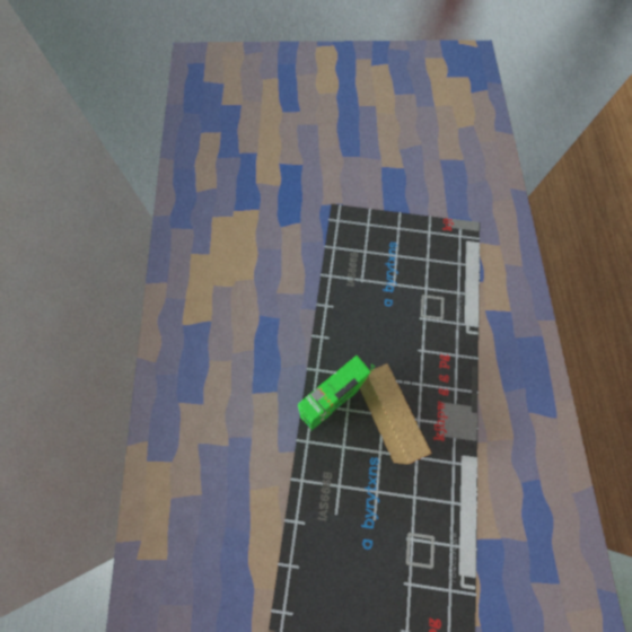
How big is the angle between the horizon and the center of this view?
About 71°.
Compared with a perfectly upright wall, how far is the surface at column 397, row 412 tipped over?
About 90°.
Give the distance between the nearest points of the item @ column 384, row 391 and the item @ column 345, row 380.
About 0.6 cm.
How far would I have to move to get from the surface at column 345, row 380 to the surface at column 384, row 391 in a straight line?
About 6.8 cm.
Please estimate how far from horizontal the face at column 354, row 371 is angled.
About 0°.
